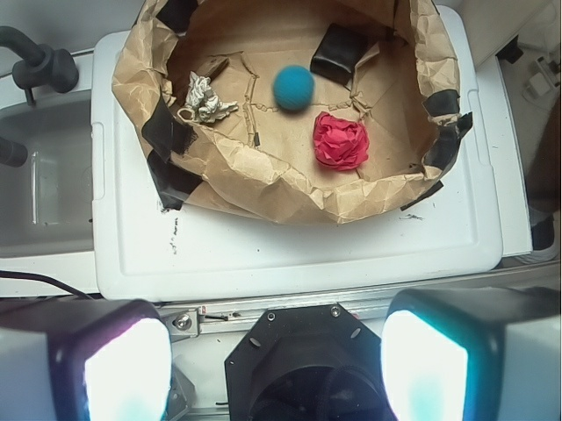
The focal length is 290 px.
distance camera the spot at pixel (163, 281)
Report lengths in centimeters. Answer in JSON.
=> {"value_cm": 28.2}
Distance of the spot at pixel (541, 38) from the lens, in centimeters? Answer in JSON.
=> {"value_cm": 29.5}
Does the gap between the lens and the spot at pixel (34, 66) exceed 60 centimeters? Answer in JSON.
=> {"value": false}
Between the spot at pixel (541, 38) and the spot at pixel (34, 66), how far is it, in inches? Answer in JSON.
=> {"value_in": 22.5}
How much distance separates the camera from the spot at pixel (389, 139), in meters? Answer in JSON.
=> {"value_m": 0.290}
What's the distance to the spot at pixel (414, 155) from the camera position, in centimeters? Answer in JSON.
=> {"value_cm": 28.7}
